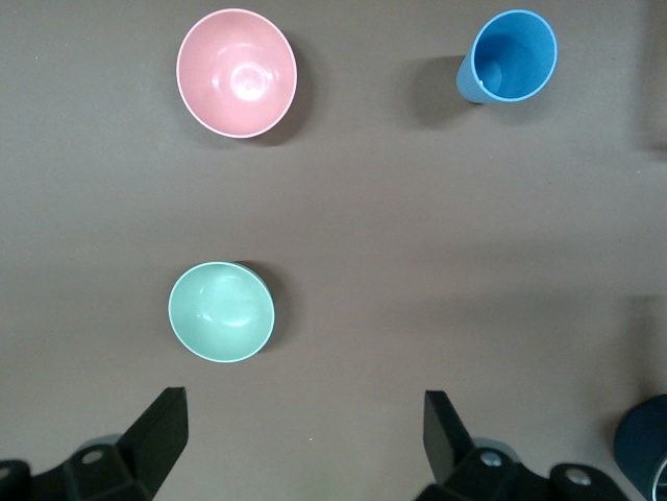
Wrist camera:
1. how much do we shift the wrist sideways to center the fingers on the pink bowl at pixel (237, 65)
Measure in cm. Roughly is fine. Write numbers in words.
left: ten centimetres
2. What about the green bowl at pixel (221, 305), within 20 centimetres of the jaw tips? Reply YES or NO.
NO
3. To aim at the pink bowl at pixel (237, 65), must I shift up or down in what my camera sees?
up
